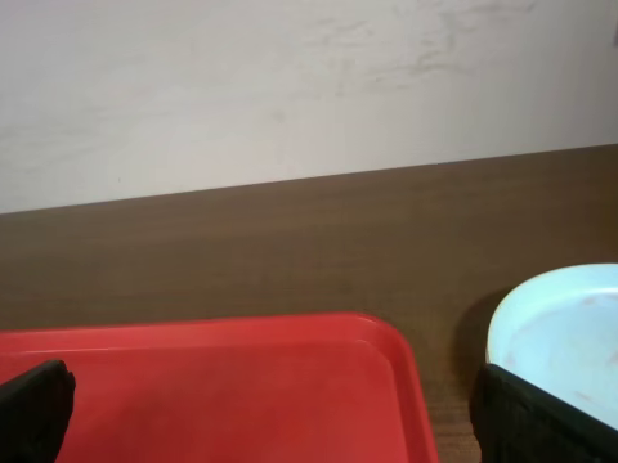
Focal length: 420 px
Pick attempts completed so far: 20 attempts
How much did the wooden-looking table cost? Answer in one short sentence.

I can't tell the table's price from a photo.

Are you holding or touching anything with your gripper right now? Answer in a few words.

Nothing that can be seen.

Give the depth of the red tray near (183,373) relative to the camera. [centimeters] Digits only.

32.0

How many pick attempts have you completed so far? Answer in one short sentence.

I have completed 20 pick attempts so far.

Depth-wise, the spot at pixel (314,238) or the top plate near (595,341): which comes first?

top plate near (595,341)

Using depth, how far is the spot at pixel (250,418) from the spot at pixel (449,399) (centimeters)? Digits only.

13.3

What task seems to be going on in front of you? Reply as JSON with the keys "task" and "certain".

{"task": "possibly tabletop handling of a tray or a dish", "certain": false}

How distant is the top plate near (595,341) from the red tray near (183,373) (centimeters)? Digits only.

29.7

